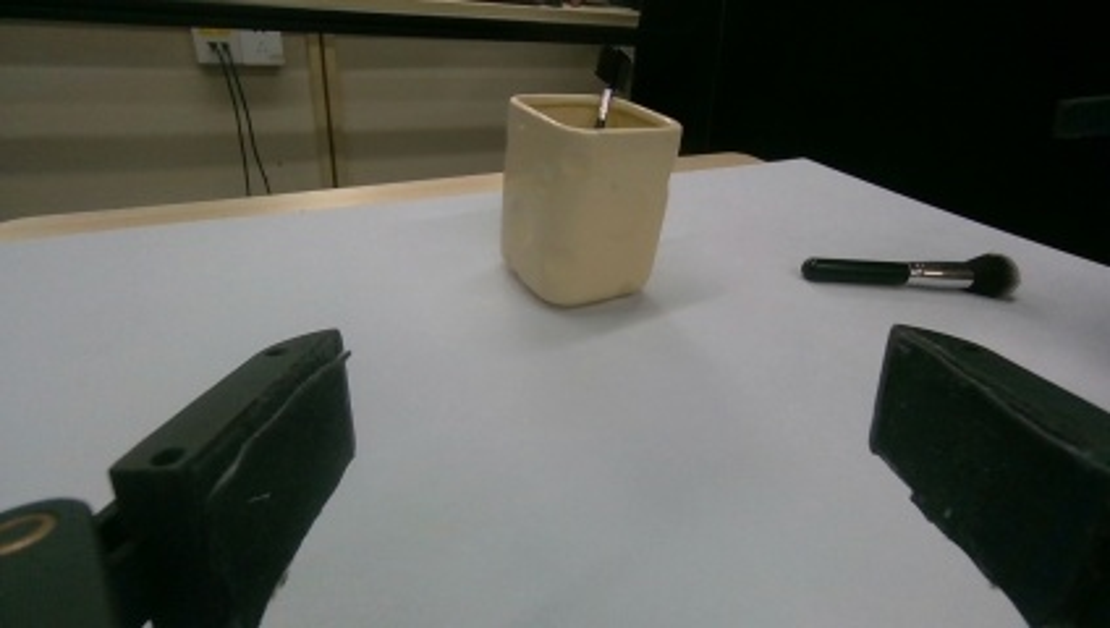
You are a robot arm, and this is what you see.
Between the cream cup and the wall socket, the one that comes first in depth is the cream cup.
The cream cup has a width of 98 mm.
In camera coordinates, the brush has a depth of 415 mm.
